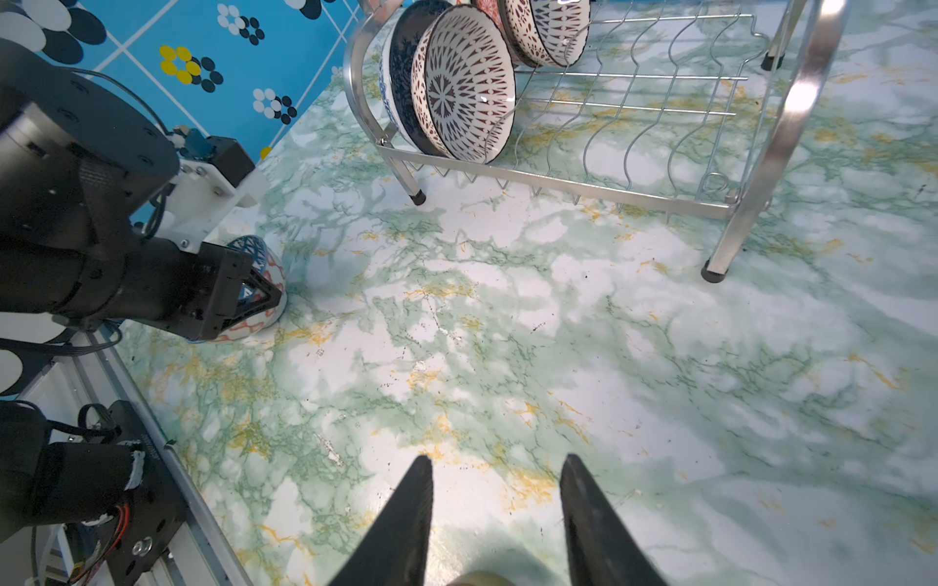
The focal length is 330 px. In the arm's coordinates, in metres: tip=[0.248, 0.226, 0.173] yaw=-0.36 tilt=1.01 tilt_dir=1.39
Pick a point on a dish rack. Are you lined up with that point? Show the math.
Dish rack: pixel (787, 115)
Spot straight below the gripper: (551, 482)
Error right in the picture ≈ 0.140 m
Error up in the picture ≈ 0.145 m
Picture right, in the arm's axes = (cos(yaw), sin(yaw)) = (cos(-0.36), sin(-0.36)) = (0.936, -0.352)
Picture up, in the arm's axes = (-sin(yaw), cos(yaw)) = (0.352, 0.936)
Move = error right × picture right + error up × picture up = 0.140 × (0.936, -0.352) + 0.145 × (0.352, 0.936) = (0.182, 0.086) m
Target = tip + move = (0.248, 0.226) + (0.182, 0.086) = (0.430, 0.312) m
Length of the move = √(0.182² + 0.086²) = 0.201 m
Lined up (within 0.02 m)? 0.201 ≥ 0.02, so no
